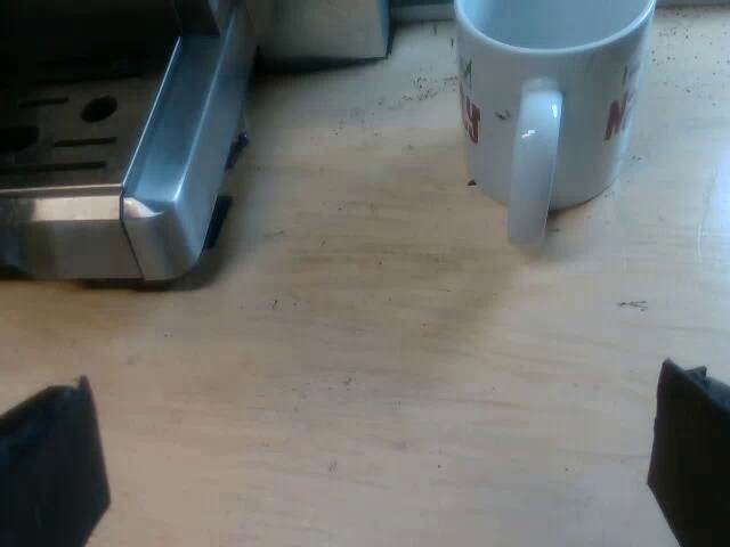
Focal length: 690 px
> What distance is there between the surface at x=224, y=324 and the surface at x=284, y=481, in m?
Approximately 0.087 m
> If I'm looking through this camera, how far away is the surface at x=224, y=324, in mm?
Approximately 336 mm
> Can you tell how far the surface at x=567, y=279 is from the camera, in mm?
Approximately 319 mm
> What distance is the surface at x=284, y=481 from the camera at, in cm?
Approximately 28.7 cm
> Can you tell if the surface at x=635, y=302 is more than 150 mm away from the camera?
Yes
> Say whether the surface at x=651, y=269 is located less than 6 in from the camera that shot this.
No
